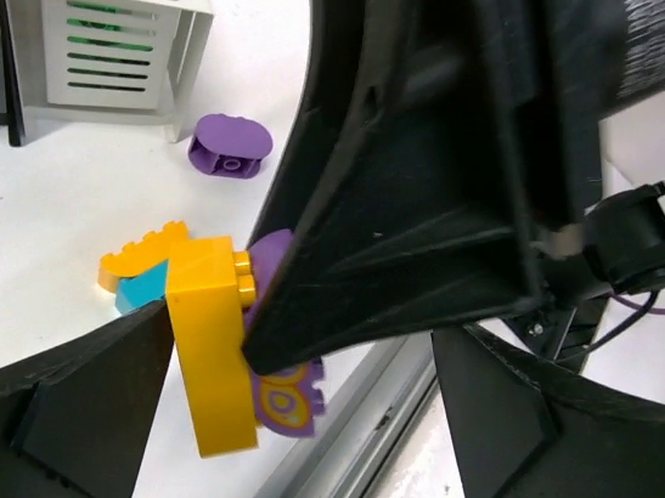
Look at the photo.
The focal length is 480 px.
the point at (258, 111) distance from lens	44.7 cm
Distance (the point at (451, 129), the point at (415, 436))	31.8 cm
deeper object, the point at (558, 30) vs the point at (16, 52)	the point at (16, 52)
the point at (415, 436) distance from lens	37.0 cm
